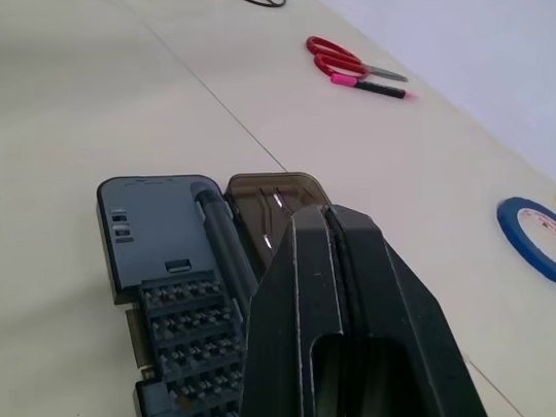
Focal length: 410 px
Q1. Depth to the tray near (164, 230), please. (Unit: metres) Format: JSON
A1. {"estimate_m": 0.240}

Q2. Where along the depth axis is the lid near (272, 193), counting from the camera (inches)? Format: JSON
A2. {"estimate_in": 12.4}

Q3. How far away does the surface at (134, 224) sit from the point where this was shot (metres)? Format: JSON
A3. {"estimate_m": 0.234}

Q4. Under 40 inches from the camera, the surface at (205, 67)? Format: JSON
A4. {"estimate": true}

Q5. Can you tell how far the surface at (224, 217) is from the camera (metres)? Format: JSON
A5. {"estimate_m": 0.257}

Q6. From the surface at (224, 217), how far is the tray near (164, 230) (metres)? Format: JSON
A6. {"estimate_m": 0.038}

